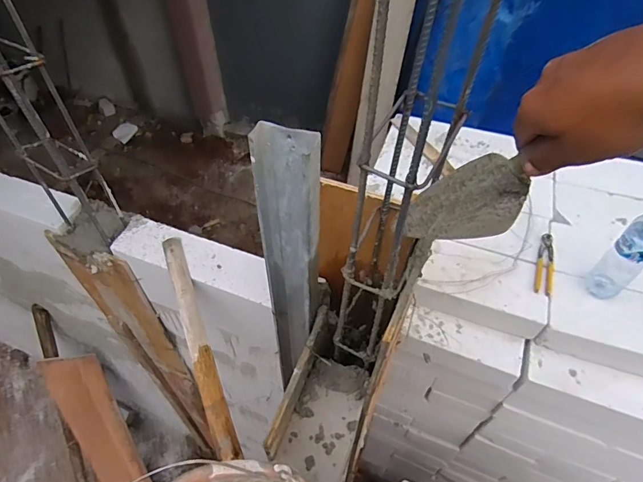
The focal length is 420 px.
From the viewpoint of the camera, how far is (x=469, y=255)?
129.0 centimetres

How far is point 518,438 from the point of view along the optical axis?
141.6 centimetres

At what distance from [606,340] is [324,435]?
85.7 centimetres

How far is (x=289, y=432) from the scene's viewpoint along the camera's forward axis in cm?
65.6

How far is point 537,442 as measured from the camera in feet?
4.564

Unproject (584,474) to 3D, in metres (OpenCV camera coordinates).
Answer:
(0.827, 0.740, 1.409)

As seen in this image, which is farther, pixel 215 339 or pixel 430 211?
pixel 215 339

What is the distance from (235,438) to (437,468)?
1.539m

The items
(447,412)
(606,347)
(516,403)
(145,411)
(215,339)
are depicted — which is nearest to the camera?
(215,339)

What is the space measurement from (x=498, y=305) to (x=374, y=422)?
2.969 ft

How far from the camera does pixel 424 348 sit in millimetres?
1233

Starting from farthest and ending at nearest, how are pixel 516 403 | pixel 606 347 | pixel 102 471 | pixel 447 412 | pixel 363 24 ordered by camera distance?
pixel 363 24 > pixel 102 471 > pixel 447 412 > pixel 516 403 > pixel 606 347

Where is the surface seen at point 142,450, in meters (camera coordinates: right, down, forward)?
(-0.954, 1.113, 2.186)

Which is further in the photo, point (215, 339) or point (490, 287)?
point (490, 287)

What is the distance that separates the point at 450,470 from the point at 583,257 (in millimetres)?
1093

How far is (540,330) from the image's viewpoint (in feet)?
3.915

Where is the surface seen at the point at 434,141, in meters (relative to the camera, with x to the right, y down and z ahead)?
(0.423, -0.377, 1.636)

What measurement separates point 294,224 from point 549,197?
3.696 ft

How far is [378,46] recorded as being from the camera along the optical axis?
0.356m

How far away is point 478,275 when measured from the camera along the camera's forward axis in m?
1.249

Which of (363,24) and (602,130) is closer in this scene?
(602,130)

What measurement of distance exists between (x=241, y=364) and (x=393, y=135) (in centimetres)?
98.7

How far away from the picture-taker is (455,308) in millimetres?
1277
